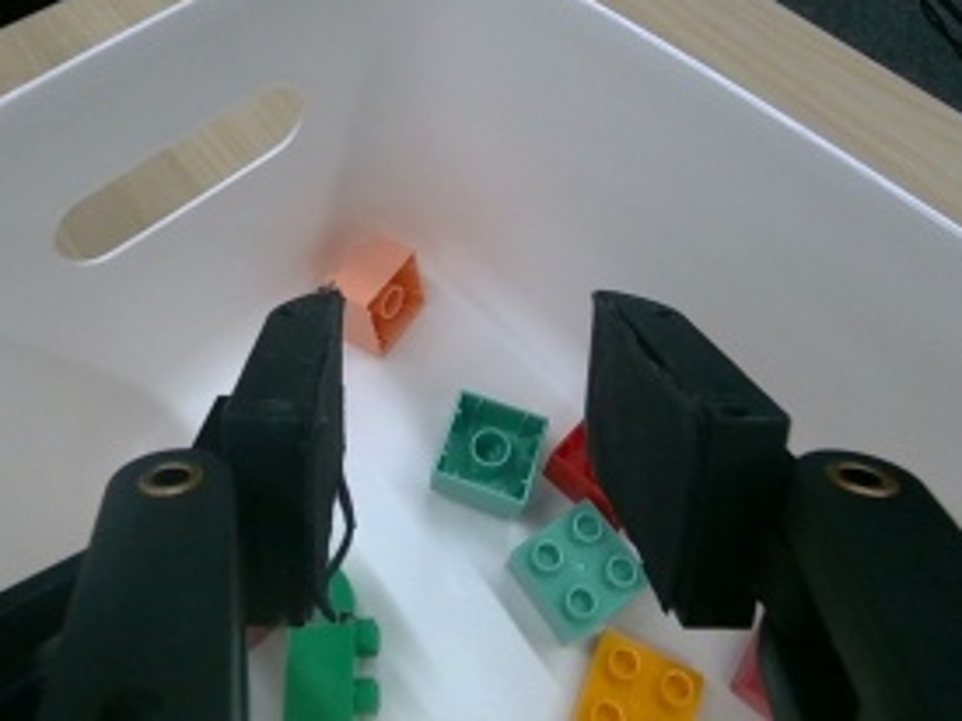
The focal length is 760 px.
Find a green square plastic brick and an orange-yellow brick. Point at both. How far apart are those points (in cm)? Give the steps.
Green square plastic brick: pixel (487, 467), depth ~ 25.1 cm
Orange-yellow brick: pixel (641, 687), depth ~ 22.6 cm
Difference across the image ~ 7.5 cm
Depth difference = 25.1 - 22.6 = 2.5 cm
Distance = sqrt(difference across the image**2 + depth difference**2) = sqrt(7.5**2 + 2.5**2) = 7.9 cm
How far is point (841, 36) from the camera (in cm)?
131.8
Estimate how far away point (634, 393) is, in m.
0.084
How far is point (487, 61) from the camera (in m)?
0.224
